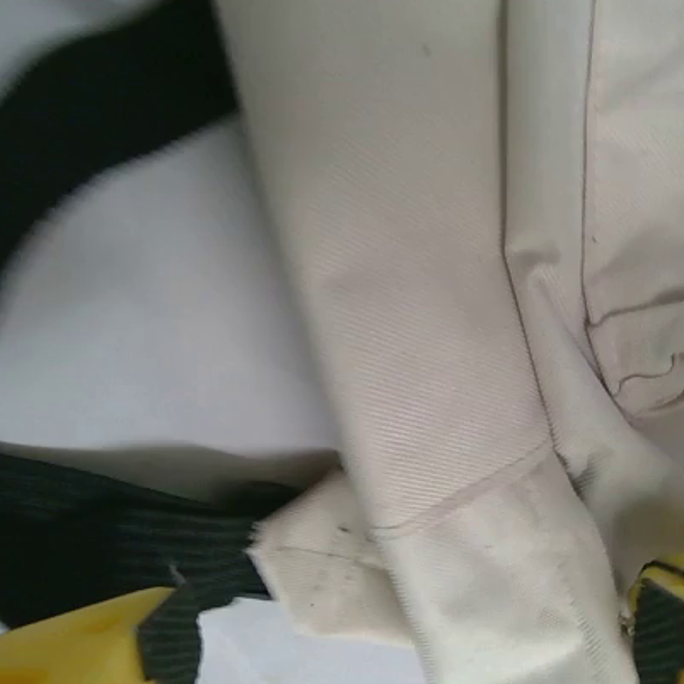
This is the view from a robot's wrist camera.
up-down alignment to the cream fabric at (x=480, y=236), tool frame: up: 3.3 centimetres
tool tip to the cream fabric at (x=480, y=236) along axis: 8.3 centimetres
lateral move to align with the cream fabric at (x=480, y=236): right: 1.5 centimetres
